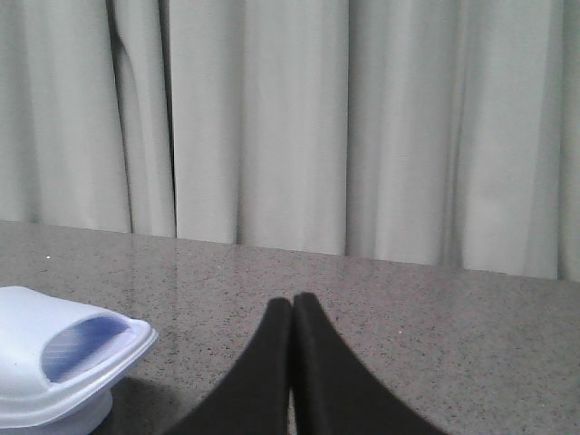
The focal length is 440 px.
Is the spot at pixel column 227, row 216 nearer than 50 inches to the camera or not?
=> yes
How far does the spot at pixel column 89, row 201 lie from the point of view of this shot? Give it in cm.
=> It's about 70.7 centimeters away.
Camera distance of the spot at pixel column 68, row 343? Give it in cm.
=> It's 28.1 centimeters away.
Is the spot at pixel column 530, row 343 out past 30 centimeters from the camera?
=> yes
